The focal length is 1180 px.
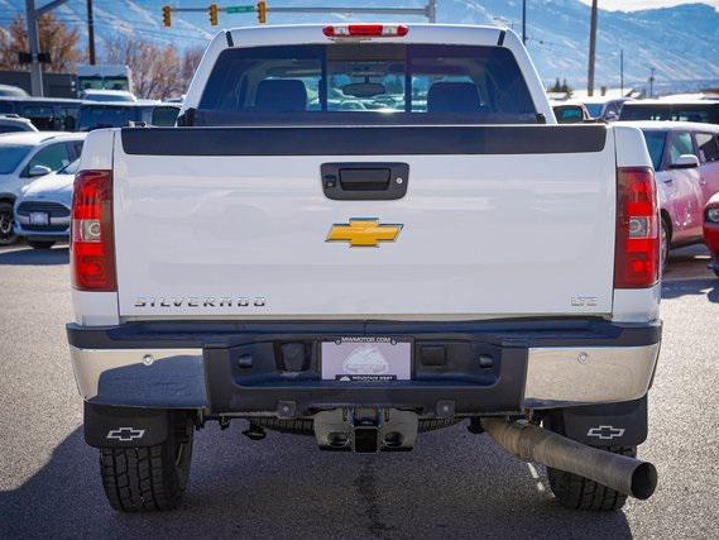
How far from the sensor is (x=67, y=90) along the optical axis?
60.2 meters

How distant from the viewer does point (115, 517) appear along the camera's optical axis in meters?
4.86

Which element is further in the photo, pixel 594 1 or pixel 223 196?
pixel 594 1

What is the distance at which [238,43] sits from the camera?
6469 mm

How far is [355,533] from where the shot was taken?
15.3 ft

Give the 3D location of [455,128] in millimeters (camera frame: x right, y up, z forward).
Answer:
(340, 501, 4176)

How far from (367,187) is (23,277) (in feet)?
34.6

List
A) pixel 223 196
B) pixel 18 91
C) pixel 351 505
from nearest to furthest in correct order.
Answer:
pixel 223 196 → pixel 351 505 → pixel 18 91

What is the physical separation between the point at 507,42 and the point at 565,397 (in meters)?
2.75

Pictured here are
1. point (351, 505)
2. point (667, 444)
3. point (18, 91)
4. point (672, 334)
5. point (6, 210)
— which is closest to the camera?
point (351, 505)

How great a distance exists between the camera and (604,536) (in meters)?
4.57

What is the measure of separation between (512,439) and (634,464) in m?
0.78

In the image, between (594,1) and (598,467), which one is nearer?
(598,467)

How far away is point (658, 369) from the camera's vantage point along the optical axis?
26.3ft

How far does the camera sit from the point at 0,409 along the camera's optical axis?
704cm

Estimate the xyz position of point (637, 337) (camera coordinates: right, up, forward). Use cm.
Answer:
(99, -24, 419)

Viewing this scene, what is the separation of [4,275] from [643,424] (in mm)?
11101

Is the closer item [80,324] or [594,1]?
[80,324]

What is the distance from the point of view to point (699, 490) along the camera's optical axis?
5.21m

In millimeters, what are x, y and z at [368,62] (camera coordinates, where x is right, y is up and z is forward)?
(48, 1116, 6351)

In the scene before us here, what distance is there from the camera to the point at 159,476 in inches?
186

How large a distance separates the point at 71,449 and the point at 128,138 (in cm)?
242

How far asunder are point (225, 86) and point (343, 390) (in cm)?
290
